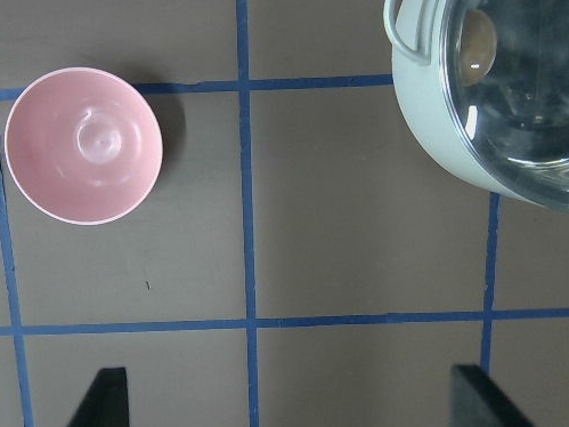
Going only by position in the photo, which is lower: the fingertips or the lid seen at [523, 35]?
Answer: the fingertips
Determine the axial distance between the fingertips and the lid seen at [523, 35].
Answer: around 0.309 metres
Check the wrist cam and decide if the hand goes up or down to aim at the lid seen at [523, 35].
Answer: up
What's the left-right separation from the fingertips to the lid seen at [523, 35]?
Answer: right 0.228 metres
